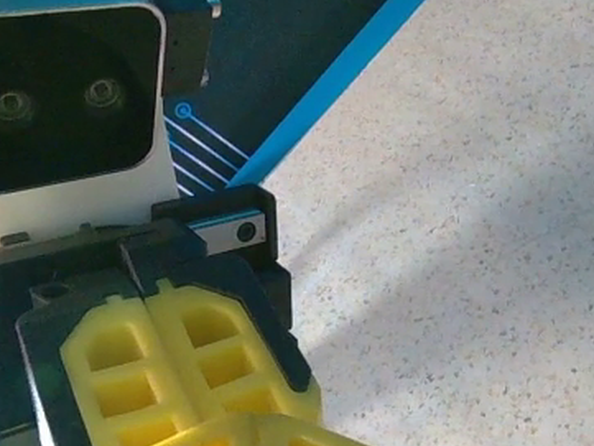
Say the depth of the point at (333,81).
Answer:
It's roughly 69.2 cm from the lens.
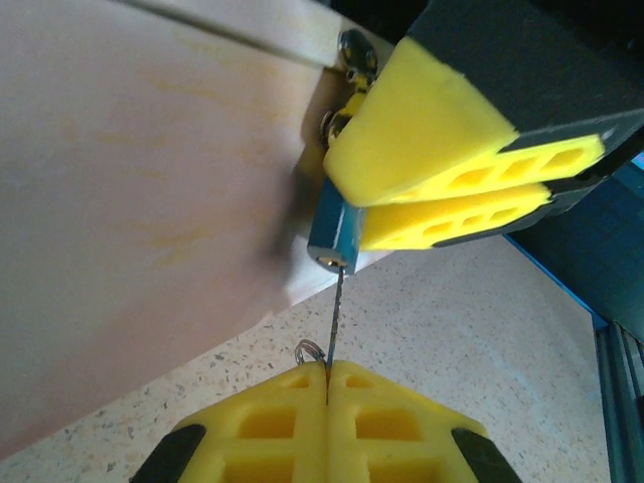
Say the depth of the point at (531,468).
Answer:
It's roughly 27.0 cm from the lens.
